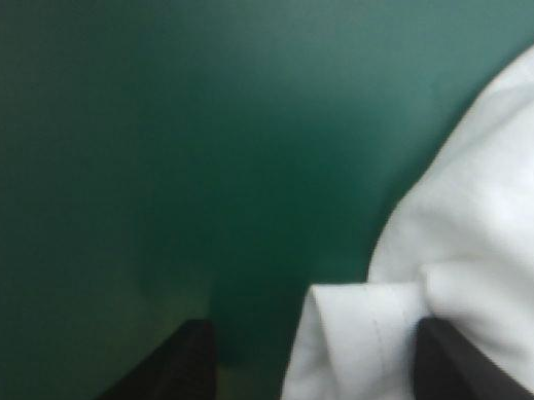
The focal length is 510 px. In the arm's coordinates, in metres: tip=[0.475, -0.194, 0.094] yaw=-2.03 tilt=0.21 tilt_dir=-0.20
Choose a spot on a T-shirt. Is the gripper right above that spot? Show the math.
T-shirt: pixel (351, 351)
Spot straight below the gripper: (321, 354)
Offset right in the picture ≈ 0.007 m
Offset up in the picture ≈ 0.002 m
Picture right, in the arm's axes = (cos(yaw), sin(yaw)) = (cos(-2.03), sin(-2.03)) = (-0.443, -0.896)
Picture up, in the arm's axes = (-sin(yaw), cos(yaw)) = (0.896, -0.443)
Move = offset right * picture right + offset up * picture up = 0.007 * (-0.443, -0.896) + 0.002 * (0.896, -0.443) = (-0.001, -0.007) m
New position = tip + move = (0.475, -0.194) + (-0.001, -0.007) = (0.474, -0.201) m
Length of the move = sqrt((-0.001)^2 + (-0.007)^2) = 0.007 m
Lined up (within 0.02 m)? 0.007 < 0.02, so yes
